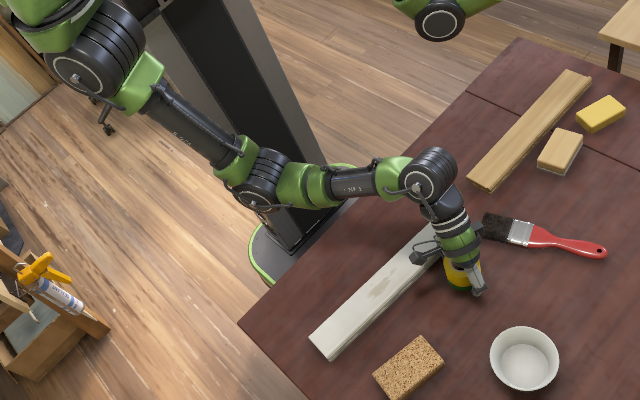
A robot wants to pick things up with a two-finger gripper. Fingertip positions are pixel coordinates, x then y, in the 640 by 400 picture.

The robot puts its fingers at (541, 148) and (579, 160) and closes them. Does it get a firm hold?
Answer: Yes

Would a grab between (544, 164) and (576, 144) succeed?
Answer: No

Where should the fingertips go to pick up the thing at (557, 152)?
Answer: [[542, 146], [578, 164]]

